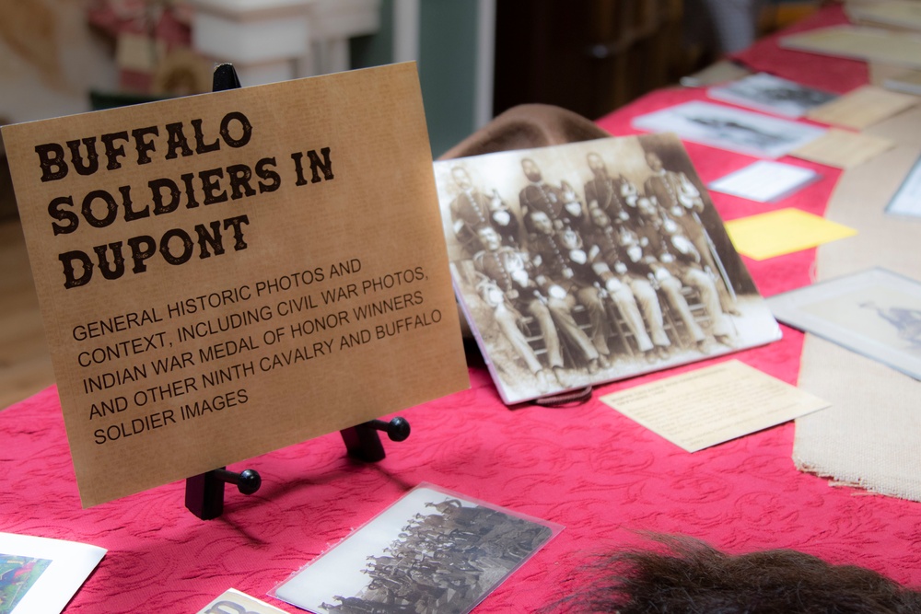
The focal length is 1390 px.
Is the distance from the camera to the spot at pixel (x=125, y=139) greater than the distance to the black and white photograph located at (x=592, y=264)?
No.
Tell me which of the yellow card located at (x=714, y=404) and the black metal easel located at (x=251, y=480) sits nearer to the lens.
The nearer one is the black metal easel.
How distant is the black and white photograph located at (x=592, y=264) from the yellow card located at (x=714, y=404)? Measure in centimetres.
It's about 13.9 centimetres.
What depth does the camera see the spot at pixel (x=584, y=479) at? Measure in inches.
It's 34.8 inches away.
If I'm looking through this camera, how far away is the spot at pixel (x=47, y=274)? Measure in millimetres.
The depth is 775 millimetres.
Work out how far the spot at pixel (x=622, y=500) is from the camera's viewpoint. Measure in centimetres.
About 86.4 centimetres.
